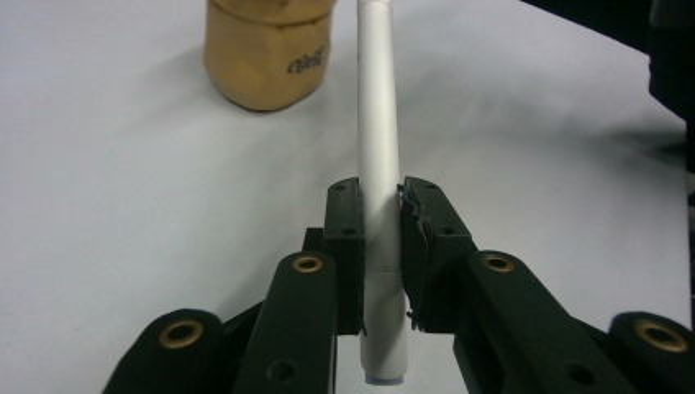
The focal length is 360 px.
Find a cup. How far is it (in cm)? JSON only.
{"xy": [266, 56], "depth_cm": 20.3}
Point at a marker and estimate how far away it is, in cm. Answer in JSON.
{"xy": [377, 148], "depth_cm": 9.2}
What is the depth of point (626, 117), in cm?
31.0
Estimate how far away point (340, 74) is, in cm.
27.7
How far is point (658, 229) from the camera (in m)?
0.232
